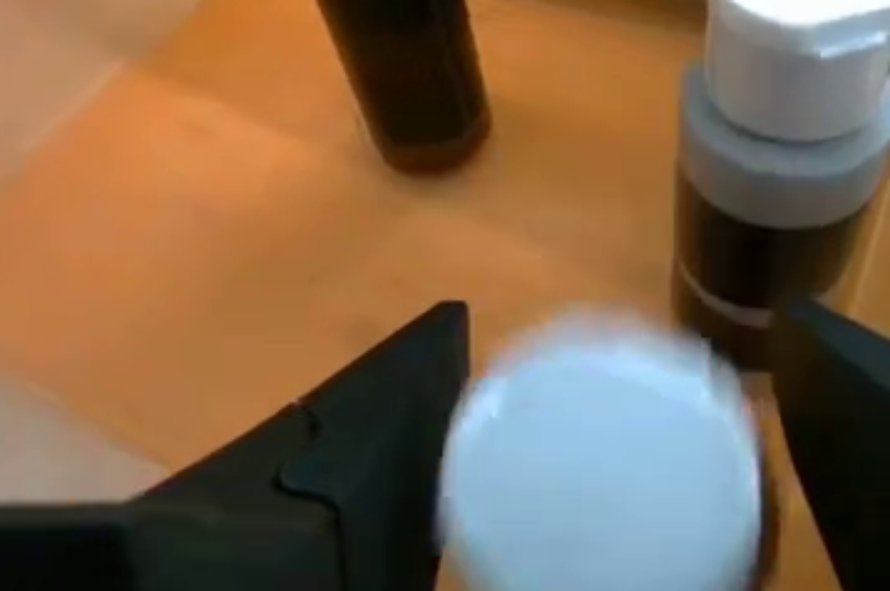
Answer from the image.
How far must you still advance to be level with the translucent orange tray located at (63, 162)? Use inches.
5.3
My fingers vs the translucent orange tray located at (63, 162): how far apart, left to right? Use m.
left by 0.162
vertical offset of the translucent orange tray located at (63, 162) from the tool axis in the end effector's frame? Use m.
down by 0.023
